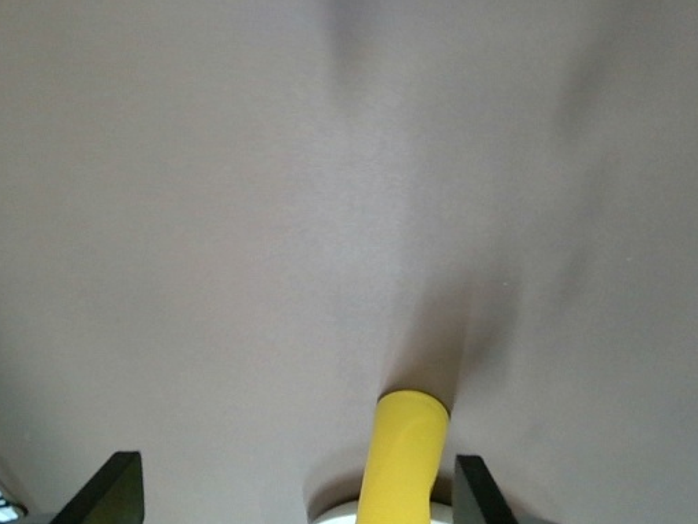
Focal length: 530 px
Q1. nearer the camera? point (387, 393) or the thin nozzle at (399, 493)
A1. The thin nozzle at (399, 493) is nearer the lens.

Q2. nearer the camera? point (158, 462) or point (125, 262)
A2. Point (125, 262) is nearer the lens.

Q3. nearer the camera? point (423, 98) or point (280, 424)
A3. Point (423, 98) is nearer the lens.

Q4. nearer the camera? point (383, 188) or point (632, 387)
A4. Point (383, 188) is nearer the lens.

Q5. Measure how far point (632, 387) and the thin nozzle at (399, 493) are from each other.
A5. I'd say 0.137 meters.

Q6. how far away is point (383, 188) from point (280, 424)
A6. ~0.198 meters

